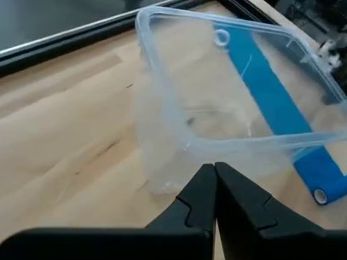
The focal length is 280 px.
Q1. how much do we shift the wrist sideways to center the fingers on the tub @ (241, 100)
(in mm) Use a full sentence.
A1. The off-center distance of the tub @ (241, 100) from the gripper centerline is 80 mm right.

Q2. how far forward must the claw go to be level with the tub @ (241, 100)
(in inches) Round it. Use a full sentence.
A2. Depth-wise, along the approach, the tub @ (241, 100) lies in front of the fingers by 16 in.

